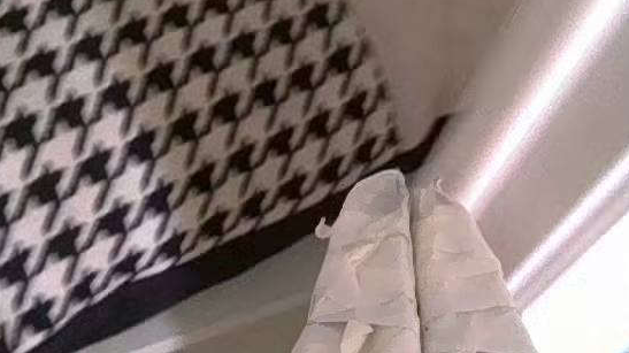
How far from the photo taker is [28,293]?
12.86 inches

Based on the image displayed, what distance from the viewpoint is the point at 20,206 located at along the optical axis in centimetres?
33.0

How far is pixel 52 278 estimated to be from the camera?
13.09 inches

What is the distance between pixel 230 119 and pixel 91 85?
6.7 cm

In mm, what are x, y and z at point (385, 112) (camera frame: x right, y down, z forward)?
(40, -35, 421)

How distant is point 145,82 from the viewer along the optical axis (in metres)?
0.37

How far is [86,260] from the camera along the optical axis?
13.39 inches

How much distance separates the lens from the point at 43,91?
349 millimetres

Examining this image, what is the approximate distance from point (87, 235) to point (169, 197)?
42mm

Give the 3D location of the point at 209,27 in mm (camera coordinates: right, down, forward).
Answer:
(-54, -77, 397)

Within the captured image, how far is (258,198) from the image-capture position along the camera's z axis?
37.9 centimetres

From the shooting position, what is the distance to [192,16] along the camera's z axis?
1.301ft

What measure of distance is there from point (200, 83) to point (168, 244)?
0.269 ft

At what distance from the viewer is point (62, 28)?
368 mm

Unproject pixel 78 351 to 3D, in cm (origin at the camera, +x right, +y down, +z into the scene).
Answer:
(-11.2, 8.3, 35.4)

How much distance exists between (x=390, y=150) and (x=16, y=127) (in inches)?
7.53
